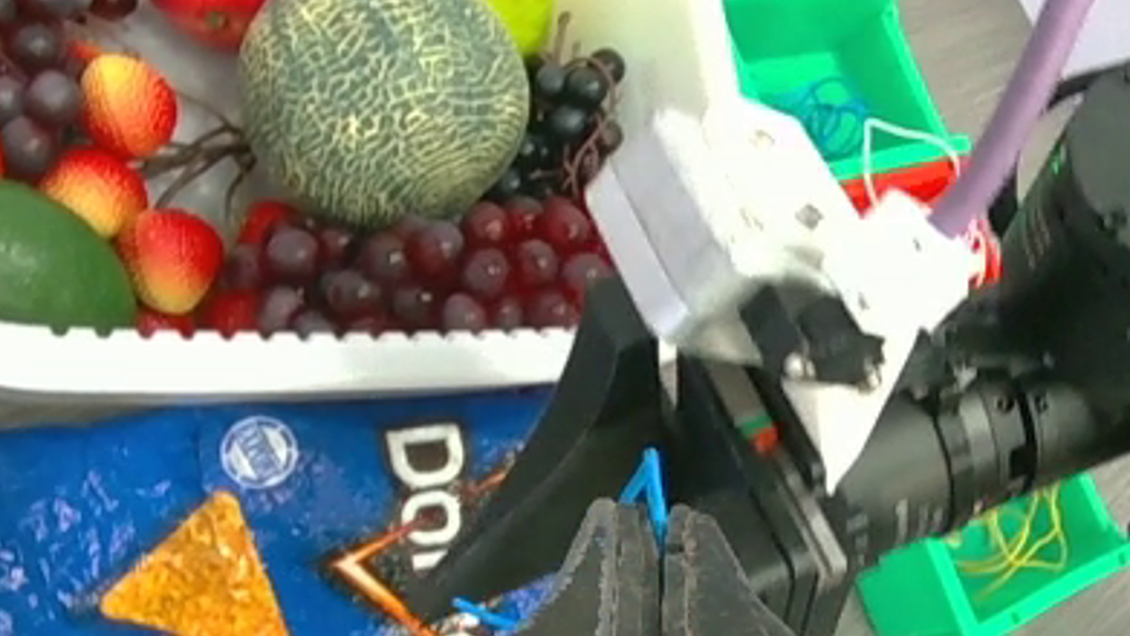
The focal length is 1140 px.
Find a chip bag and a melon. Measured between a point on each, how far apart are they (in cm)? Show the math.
Chip bag: pixel (200, 562), depth ~ 44.6 cm
Melon: pixel (385, 93), depth ~ 43.6 cm
Gap across the image ~ 19.7 cm
Depth gap = 44.6 - 43.6 = 1.0 cm
Distance = sqrt(gap across the image**2 + depth gap**2) = sqrt(19.7**2 + 1.0**2) = 19.7 cm
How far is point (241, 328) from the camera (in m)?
0.449
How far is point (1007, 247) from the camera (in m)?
0.255
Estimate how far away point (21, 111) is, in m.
0.417
